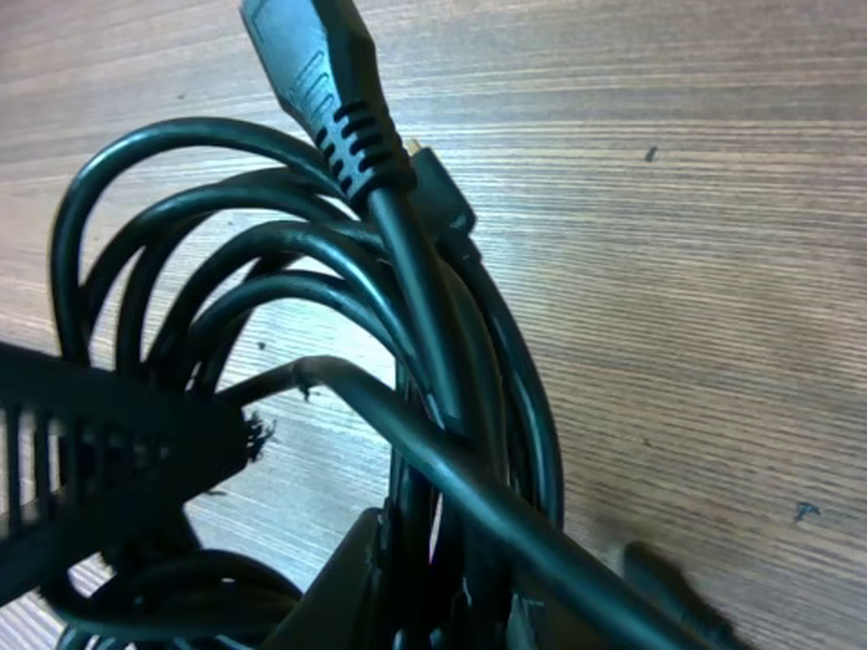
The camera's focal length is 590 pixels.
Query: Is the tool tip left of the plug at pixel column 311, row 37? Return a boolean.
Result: False
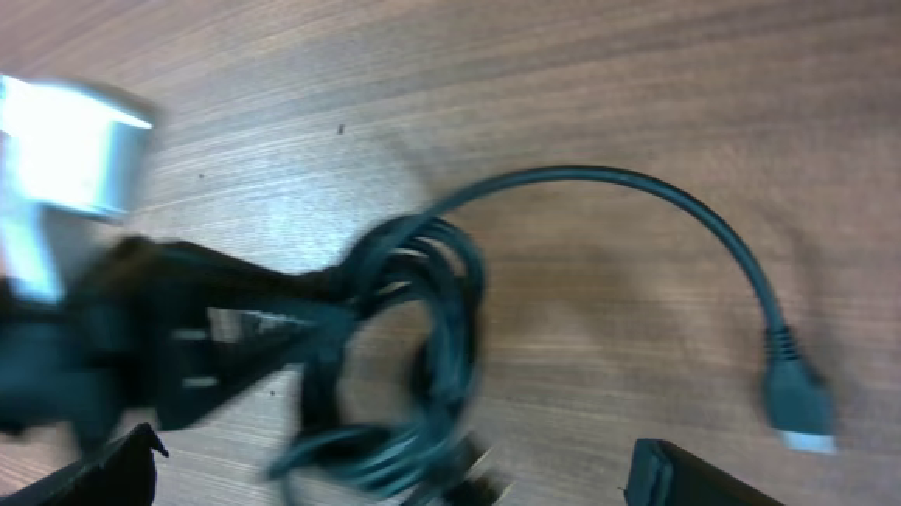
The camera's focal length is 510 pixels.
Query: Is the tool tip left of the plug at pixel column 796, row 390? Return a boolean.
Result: True
